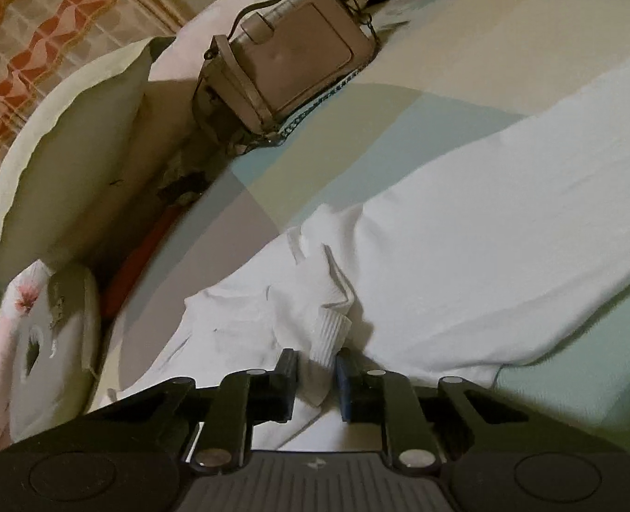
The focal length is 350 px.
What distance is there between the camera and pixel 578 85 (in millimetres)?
154

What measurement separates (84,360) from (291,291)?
362 millimetres

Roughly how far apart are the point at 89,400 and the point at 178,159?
398 mm

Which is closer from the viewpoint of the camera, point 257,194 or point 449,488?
point 449,488

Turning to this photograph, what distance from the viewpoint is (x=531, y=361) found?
0.104 meters

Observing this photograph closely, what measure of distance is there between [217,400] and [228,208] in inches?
12.07

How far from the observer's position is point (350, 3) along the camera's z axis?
36.3cm

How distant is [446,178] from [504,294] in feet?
0.279

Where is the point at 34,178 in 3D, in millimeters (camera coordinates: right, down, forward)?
(-351, -104, 320)

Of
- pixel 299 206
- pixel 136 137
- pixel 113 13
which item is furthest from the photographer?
pixel 113 13

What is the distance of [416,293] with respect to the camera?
0.509 ft

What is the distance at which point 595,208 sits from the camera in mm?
115

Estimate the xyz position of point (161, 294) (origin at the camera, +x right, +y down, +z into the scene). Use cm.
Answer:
(-17.0, 4.1, 35.4)

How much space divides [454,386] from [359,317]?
81mm

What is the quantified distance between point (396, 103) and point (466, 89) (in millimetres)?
67

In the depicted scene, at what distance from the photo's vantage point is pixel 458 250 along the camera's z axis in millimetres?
154

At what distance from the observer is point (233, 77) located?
0.394m

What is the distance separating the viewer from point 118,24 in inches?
58.55

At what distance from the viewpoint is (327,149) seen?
0.979ft

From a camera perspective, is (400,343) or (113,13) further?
(113,13)

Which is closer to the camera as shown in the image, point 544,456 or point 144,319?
point 544,456

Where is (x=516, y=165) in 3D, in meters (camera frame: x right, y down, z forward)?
(0.107, -0.050, 0.158)

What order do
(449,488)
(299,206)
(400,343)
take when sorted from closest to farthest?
(449,488) < (400,343) < (299,206)
